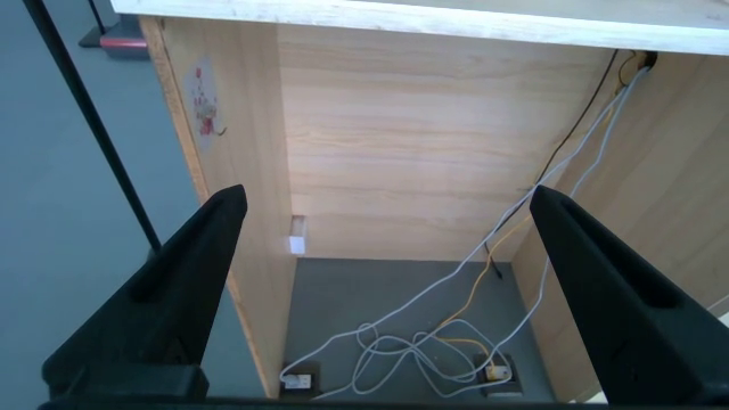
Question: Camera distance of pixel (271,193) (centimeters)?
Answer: about 78.0cm

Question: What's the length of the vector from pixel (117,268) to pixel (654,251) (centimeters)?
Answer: about 142.2cm

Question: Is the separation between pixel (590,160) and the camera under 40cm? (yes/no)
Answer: no

